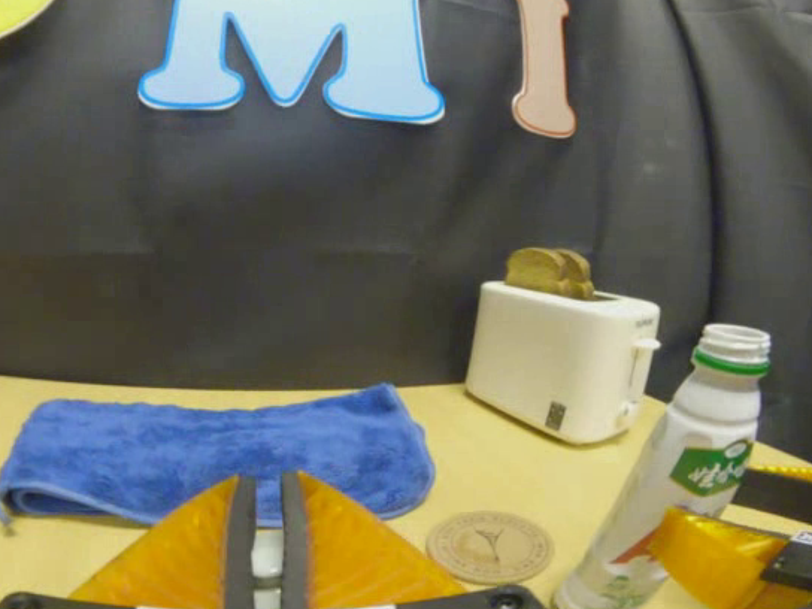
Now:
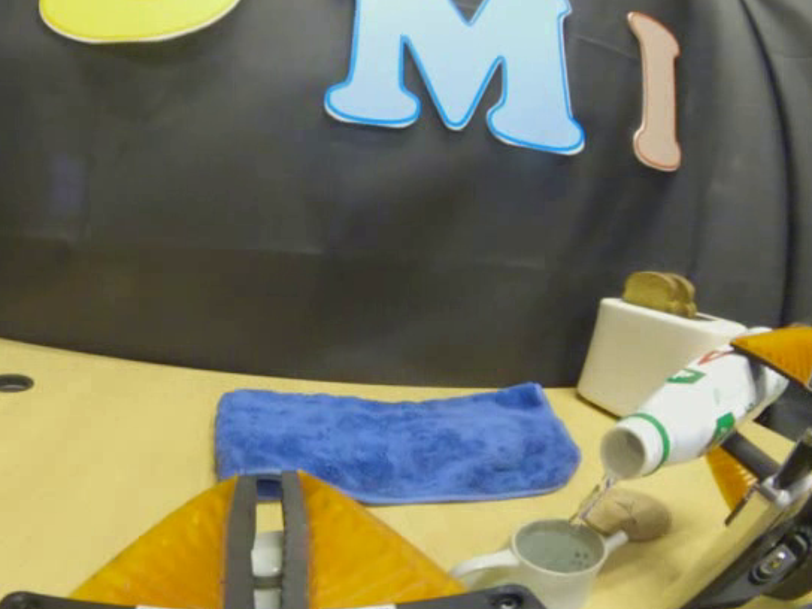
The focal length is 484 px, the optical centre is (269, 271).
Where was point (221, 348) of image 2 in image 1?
[56, 357]
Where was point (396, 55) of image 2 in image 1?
[218, 34]
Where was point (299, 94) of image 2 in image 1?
[119, 86]
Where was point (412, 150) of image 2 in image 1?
[241, 133]
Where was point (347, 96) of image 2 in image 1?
[161, 81]
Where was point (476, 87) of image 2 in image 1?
[310, 58]
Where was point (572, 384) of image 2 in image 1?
[459, 380]
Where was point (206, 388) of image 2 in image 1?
[31, 399]
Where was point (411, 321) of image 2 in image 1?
[252, 320]
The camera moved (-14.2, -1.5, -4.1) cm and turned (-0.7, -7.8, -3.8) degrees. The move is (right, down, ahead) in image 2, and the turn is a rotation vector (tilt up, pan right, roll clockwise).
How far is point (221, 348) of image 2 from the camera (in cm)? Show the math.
Same point in image 1: (56, 357)
Lens distortion: too large to triangulate
Estimated depth ≈ 68.0 cm
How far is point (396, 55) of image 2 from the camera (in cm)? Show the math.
Same point in image 1: (218, 34)
Lens distortion: too large to triangulate
Estimated depth ≈ 59.9 cm
